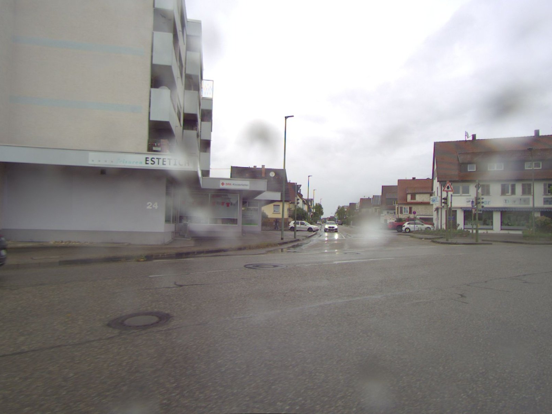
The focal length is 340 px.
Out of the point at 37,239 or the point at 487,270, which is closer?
the point at 37,239

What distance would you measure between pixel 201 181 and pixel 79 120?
27.4ft

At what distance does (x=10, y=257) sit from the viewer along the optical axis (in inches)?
275

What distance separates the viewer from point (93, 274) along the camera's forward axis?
52.0 feet

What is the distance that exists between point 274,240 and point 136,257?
9202 millimetres

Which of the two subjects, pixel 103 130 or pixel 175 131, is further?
pixel 175 131

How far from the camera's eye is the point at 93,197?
16.0 m

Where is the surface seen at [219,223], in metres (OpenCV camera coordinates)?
(-4.06, 1.16, 24.23)

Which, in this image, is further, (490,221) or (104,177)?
(490,221)

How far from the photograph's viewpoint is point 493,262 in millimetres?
11495

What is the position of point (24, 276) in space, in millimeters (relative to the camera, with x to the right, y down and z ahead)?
(-5510, 1453, 7258)

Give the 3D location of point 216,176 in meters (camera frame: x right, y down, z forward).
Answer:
(-4.02, -2.00, 22.83)

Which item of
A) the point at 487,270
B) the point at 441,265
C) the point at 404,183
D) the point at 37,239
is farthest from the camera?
the point at 404,183

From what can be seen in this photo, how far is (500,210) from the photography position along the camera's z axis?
44007 millimetres

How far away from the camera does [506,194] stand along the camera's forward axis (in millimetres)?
43593

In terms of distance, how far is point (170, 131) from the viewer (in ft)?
64.6

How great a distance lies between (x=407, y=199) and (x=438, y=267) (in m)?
62.8

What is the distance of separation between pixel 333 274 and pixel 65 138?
47.2 ft

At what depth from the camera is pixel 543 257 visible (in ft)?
44.1

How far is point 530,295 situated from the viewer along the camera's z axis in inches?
259

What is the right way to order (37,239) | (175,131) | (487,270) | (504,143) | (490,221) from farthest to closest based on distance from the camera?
1. (504,143)
2. (490,221)
3. (175,131)
4. (487,270)
5. (37,239)

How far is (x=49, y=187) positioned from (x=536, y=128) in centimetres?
5619

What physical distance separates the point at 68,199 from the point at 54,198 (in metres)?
0.75
